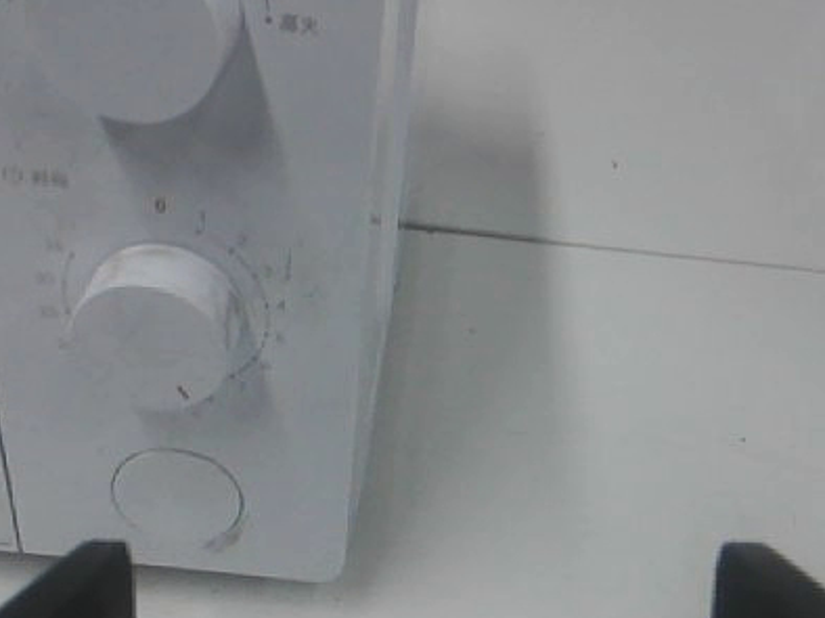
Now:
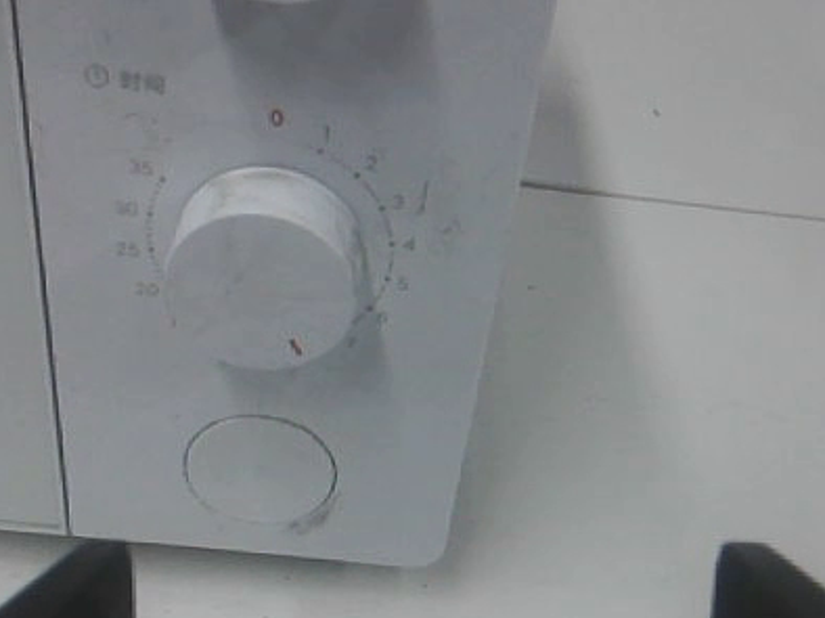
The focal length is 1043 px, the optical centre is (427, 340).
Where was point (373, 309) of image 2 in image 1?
[257, 359]
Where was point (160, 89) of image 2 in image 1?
[64, 184]
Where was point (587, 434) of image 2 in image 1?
[503, 465]
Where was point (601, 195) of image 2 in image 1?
[547, 243]
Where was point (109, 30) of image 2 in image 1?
[21, 139]
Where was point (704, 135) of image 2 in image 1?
[659, 183]
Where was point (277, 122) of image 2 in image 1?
[161, 209]
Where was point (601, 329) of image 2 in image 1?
[531, 368]
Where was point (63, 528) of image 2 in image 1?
[15, 546]
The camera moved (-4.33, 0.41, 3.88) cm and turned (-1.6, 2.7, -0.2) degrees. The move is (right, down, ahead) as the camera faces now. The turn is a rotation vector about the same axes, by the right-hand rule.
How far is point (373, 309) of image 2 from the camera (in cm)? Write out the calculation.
Match in image 1: (257, 359)
Lens distortion: small
Without the rotation = (257, 359) rotated by (1.6, -2.7, 0.2) degrees = (206, 329)
Disparity in x = 206 - 373 = -167 px
Pixels from centre = 206 - 427 = -221 px
Depth = (focal length · move right - pixels from centre · move ahead) / disparity = (1043 · (-4.33) - (-221) · 3.88) / (-167) = (-4516.19 - (-857.48)) / (-167) = -3658.71 / (-167) = 21.9 cm
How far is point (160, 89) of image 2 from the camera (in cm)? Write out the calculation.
Match in image 1: (64, 184)
Lens distortion: small
Without the rotation = (64, 184) rotated by (1.6, -2.7, 0.2) degrees = (7, 150)
Disparity in x = 7 - 160 = -153 px
Pixels from centre = 7 - 427 = -420 px
Depth = (focal length · move right - pixels from centre · move ahead) / disparity = (1043 · (-4.33) - (-420) · 3.88) / (-153) = (-4516.19 - (-1629.6)) / (-153) = -2886.59 / (-153) = 18.9 cm
